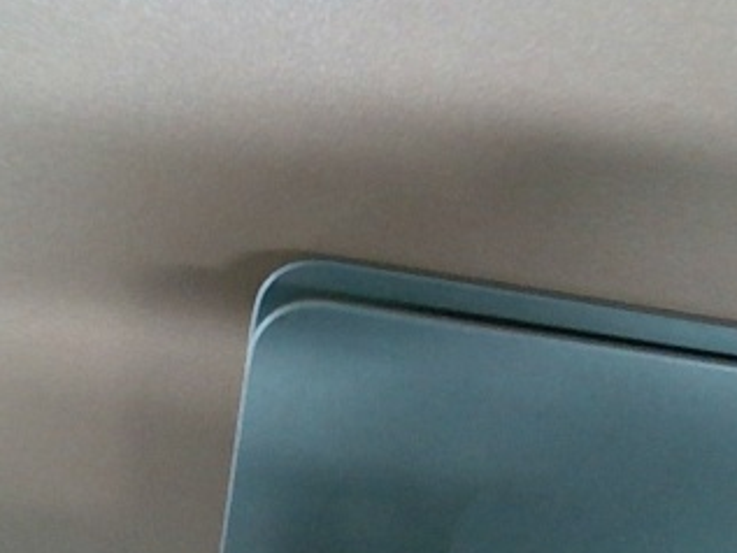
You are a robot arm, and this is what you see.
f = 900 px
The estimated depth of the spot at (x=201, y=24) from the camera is 14 centimeters.
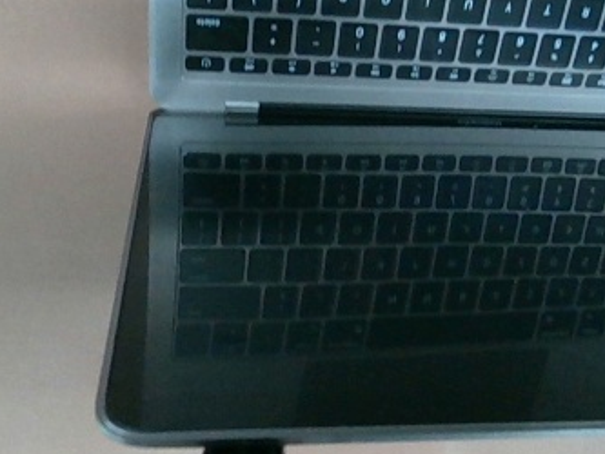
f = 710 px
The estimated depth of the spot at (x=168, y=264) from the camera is 20 centimeters.
